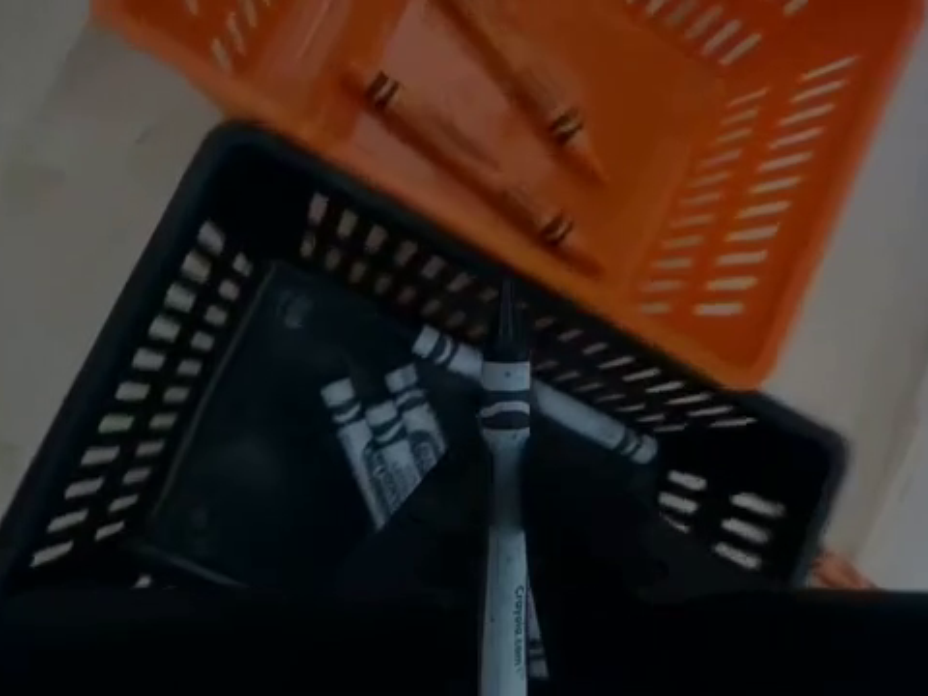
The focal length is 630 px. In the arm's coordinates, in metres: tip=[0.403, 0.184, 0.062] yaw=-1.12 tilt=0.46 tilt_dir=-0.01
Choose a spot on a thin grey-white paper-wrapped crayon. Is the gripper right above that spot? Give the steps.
Thin grey-white paper-wrapped crayon: at (426, 435)
Going straight down, the gripper lands at: (435, 431)
Gap right in the picture ≈ -0.003 m
Gap up in the picture ≈ -0.001 m
Picture right, in the arm's axes = (cos(yaw), sin(yaw)) = (cos(-1.12), sin(-1.12)) = (0.436, -0.900)
Picture up, in the arm's axes = (-sin(yaw), cos(yaw)) = (0.900, 0.436)
Move = gap right × picture right + gap up × picture up = -0.003 × (0.436, -0.900) + (-0.001) × (0.900, 0.436) = (-0.002, 0.002) m
New position = tip + move = (0.403, 0.184) + (-0.002, 0.002) = (0.401, 0.186) m
Length of the move = √((-0.002)² + 0.002²) = 0.003 m
Lined up (within 0.02 m)? 0.003 < 0.02, so yes
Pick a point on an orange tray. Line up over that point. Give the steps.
Orange tray: at (727, 89)
Going straight down, the gripper lands at: (435, 431)
Gap right in the picture ≈ 0.091 m
Gap up in the picture ≈ 0.103 m
Picture right, in the arm's axes = (cos(yaw), sin(yaw)) = (cos(-1.12), sin(-1.12)) = (0.436, -0.900)
Picture up, in the arm's axes = (-sin(yaw), cos(yaw)) = (0.900, 0.436)
Move = gap right × picture right + gap up × picture up = 0.091 × (0.436, -0.900) + 0.103 × (0.900, 0.436) = (0.132, -0.037) m
New position = tip + move = (0.403, 0.184) + (0.132, -0.037) = (0.535, 0.147) m
Length of the move = √(0.132² + (-0.037)²) = 0.137 m
Already lined up (within 0.02 m)? 0.137 ≥ 0.02, so no
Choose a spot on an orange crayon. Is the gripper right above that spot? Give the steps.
Orange crayon: at (408, 113)
Going straight down, the gripper lands at: (435, 431)
Gap right in the picture ≈ -0.008 m
Gap up in the picture ≈ 0.084 m
Picture right, in the arm's axes = (cos(yaw), sin(yaw)) = (cos(-1.12), sin(-1.12)) = (0.436, -0.900)
Picture up, in the arm's axes = (-sin(yaw), cos(yaw)) = (0.900, 0.436)
Move = gap right × picture right + gap up × picture up = -0.008 × (0.436, -0.900) + 0.084 × (0.900, 0.436) = (0.072, 0.044) m
New position = tip + move = (0.403, 0.184) + (0.072, 0.044) = (0.475, 0.228) m
Length of the move = √(0.072² + 0.044²) = 0.084 m
Lined up (within 0.02 m)? 0.084 ≥ 0.02, so no
